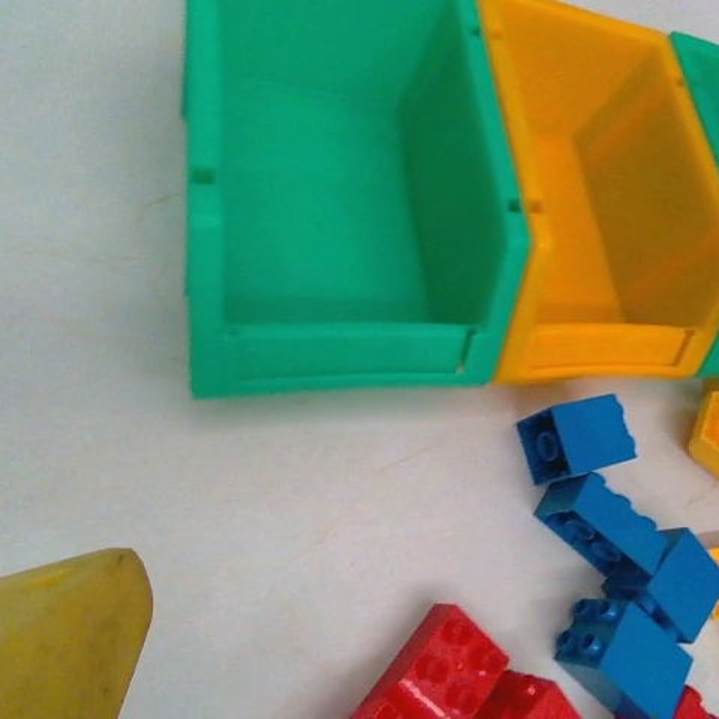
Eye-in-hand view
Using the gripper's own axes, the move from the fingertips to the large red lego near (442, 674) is 2 millimeters right, 125 millimeters down and 73 millimeters forward.
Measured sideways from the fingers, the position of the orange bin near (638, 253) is 111 millimeters right.
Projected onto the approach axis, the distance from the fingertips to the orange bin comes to 249 millimeters.
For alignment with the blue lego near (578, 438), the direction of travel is right.
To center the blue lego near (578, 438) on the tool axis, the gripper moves 62 millimeters right and 72 millimeters down.
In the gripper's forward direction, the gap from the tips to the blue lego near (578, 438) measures 150 millimeters.
